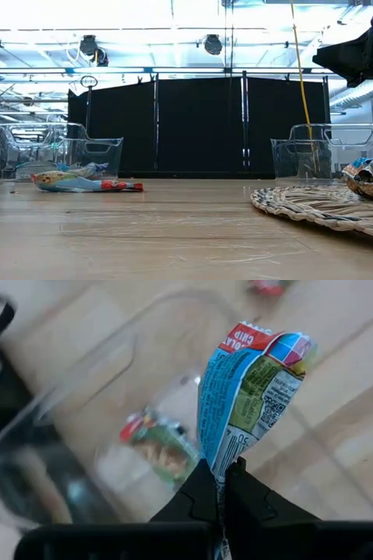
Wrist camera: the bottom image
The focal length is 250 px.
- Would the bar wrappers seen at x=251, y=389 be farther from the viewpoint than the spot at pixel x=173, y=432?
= Nope.
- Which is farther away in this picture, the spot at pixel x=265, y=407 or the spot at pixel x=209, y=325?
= spot at pixel x=209, y=325
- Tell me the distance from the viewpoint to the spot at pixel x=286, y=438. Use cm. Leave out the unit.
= 23.6
